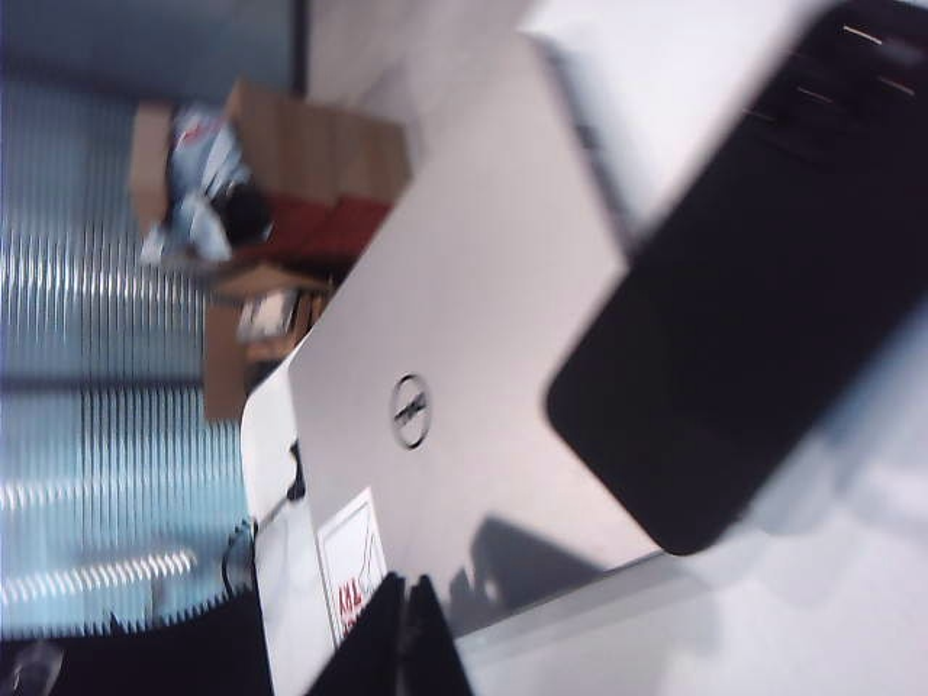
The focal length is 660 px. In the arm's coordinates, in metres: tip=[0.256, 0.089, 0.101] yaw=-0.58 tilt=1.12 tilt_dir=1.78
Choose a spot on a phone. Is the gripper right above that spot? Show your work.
Phone: at (785, 267)
Going straight down, the gripper lands at: (902, 535)
Offset right in the image ≈ -0.017 m
Offset up in the image ≈ 0.075 m
Image right, in the arm's axes = (cos(yaw), sin(yaw)) = (cos(-0.58), sin(-0.58)) = (0.836, -0.548)
Image up, in the arm's axes = (-sin(yaw), cos(yaw)) = (0.548, 0.836)
Move = offset right × image right + offset up × image up = -0.017 × (0.836, -0.548) + 0.075 × (0.548, 0.836) = (0.027, 0.072) m
New position = tip + move = (0.256, 0.089) + (0.027, 0.072) = (0.283, 0.161) m
Length of the move = √(0.027² + 0.072²) = 0.077 m
Lined up (within 0.02 m)? 0.077 ≥ 0.02, so no
